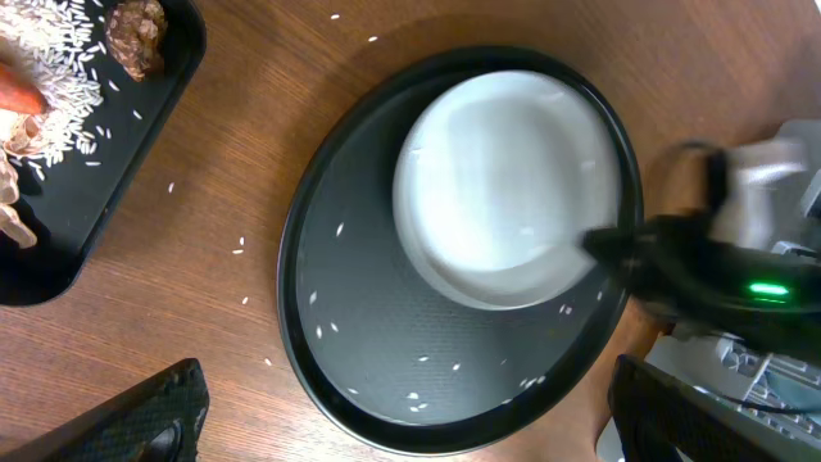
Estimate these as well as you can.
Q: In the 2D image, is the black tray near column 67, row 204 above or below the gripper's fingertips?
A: In the 2D image, the black tray near column 67, row 204 is above the gripper's fingertips.
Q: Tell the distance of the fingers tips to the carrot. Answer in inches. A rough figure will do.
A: Something like 10 inches.
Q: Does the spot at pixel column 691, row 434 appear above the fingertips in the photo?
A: No.
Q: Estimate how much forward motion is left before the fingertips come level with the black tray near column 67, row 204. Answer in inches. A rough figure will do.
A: The black tray near column 67, row 204: 6 inches.
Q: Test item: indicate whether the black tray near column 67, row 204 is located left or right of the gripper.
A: Left, as far as I can tell.
